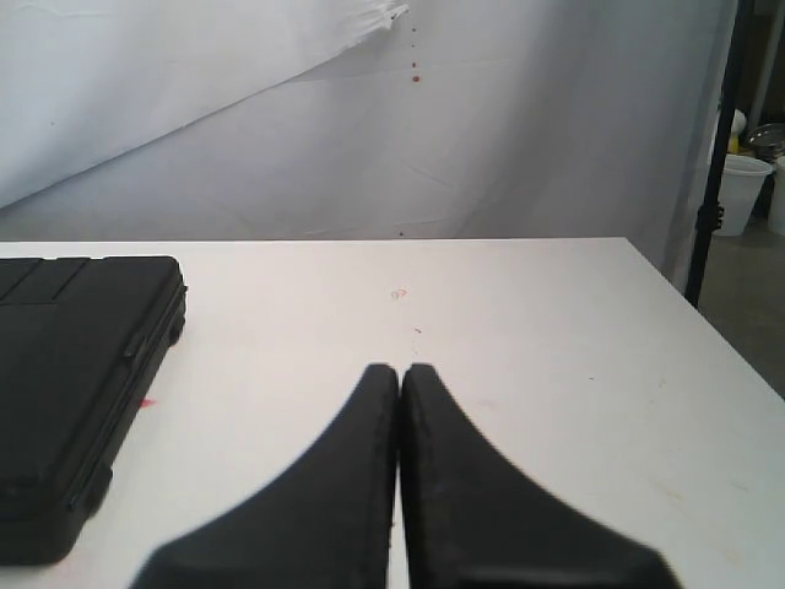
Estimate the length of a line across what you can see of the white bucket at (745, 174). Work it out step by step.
Real size: about 36.3 cm
Edges: (736, 234), (750, 157)
Apparent size = sqrt((750 - 736)^2 + (234 - 157)^2) = 78 px
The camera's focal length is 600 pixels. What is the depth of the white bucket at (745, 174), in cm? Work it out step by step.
Depth = focal length * real size / apparent size = 600 * 36.3 / 78 = 279.2 cm
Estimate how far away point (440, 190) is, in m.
0.99
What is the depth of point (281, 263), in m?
0.65
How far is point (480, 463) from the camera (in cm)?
8.0
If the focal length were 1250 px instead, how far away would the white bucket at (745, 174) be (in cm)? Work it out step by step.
Depth = focal length * real size / apparent size = 1250 * 36.3 / 78 = 581.7 cm
